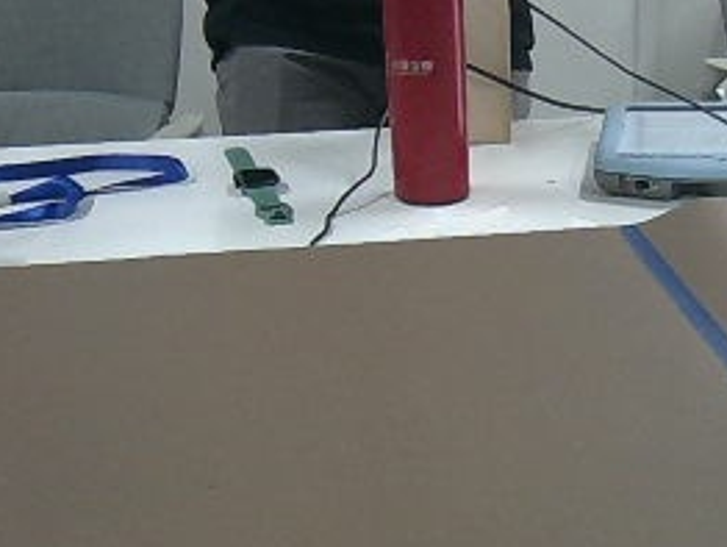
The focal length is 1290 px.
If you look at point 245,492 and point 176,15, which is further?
point 176,15

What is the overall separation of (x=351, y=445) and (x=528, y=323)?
0.420ft

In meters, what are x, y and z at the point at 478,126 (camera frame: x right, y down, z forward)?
(0.111, -0.140, 1.254)

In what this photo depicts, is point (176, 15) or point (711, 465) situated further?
point (176, 15)

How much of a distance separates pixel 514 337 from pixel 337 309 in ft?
0.279

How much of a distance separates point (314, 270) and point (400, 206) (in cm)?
46.5

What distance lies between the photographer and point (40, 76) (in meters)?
2.157

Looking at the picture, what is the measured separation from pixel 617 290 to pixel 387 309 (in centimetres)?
10.4

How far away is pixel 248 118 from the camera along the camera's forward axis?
61.77 inches

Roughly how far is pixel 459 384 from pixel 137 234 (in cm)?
59.9

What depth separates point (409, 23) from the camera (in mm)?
1035

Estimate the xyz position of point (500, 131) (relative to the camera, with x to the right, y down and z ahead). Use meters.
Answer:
(0.133, -0.136, 1.258)

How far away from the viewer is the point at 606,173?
106.6cm

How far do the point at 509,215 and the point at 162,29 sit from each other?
1.183 m

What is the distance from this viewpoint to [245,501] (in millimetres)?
418

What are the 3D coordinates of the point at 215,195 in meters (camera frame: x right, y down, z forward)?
(-0.125, -0.064, 1.140)

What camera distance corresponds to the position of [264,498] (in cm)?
41.9

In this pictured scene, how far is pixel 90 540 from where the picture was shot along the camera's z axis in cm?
40.3

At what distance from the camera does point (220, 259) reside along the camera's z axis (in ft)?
2.129

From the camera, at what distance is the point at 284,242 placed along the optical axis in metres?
1.009
